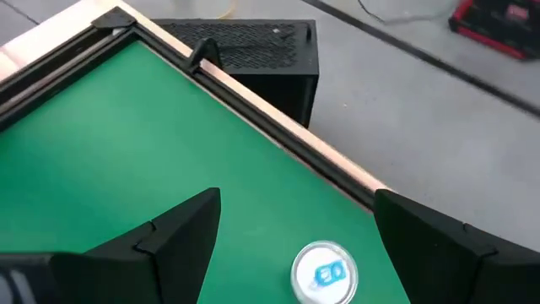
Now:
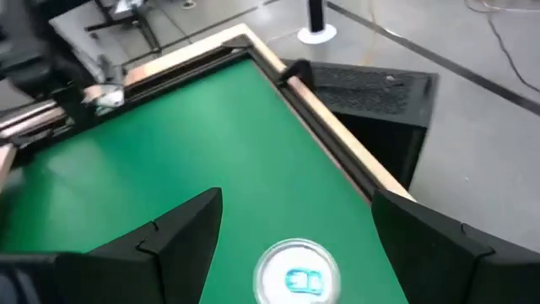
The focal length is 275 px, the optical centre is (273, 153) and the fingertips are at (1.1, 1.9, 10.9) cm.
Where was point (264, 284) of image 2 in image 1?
[298, 280]
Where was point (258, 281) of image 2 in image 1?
[293, 279]
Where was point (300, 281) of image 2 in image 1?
[330, 273]
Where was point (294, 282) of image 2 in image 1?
[325, 276]
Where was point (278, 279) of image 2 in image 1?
[312, 277]
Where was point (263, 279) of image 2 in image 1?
[297, 276]
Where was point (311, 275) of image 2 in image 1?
[336, 266]
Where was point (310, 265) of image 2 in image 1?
[331, 259]
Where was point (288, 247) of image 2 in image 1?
[313, 248]
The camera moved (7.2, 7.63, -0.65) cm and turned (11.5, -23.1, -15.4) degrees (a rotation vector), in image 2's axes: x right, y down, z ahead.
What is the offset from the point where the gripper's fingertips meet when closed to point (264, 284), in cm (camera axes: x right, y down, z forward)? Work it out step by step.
Match in image 1: (298, 280)
Lens distortion: small
Without the rotation = (298, 280) rotated by (-11.5, 23.1, 15.4) degrees = (377, 394)
Disparity in x = 377 - 264 = 113 px
Pixels from centre = 377 - 273 = 104 px
Depth = (focal length * move right - pixels from centre * move ahead) / disparity = (275 * 7.2 - 104 * (-0.65)) / 113 = (1980 - (-67.6)) / 113 = 2047.6 / 113 = 18.1 cm
Right of the camera = (x - centre x) * depth / focal length = (264 - 273) * 18.1 / 275 = -0.6 cm
Down from the camera = (y - centre y) * depth / focal length = (284 - 153) * 18.1 / 275 = 8.6 cm
From the fingertips = (right, down, depth) - fingertips = (-0.6, 8.6, 18.1) - (1.1, 1.9, 10.9) = (-1.7, 6.7, 7.2) cm
Between the fingers? no
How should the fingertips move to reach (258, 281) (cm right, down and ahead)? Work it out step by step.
Match in image 1: (293, 279)
Lens distortion: small
Without the rotation = (293, 279) rotated by (-11.5, 23.1, 15.4) degrees = (371, 389)
Disparity in x = 371 - 258 = 113 px
Pixels from centre = 371 - 273 = 98 px
Depth = (focal length * move right - pixels from centre * move ahead) / disparity = (275 * 7.2 - 98 * (-0.65)) / 113 = (1980 - (-63.7)) / 113 = 2043.7 / 113 = 18.1 cm
Right of the camera = (x - centre x) * depth / focal length = (258 - 273) * 18.1 / 275 = -1.0 cm
Down from the camera = (y - centre y) * depth / focal length = (281 - 153) * 18.1 / 275 = 8.4 cm
From the fingertips = (right, down, depth) - fingertips = (-1.0, 8.4, 18.1) - (1.1, 1.9, 10.9) = (-2.1, 6.5, 7.2) cm
Between the fingers? no
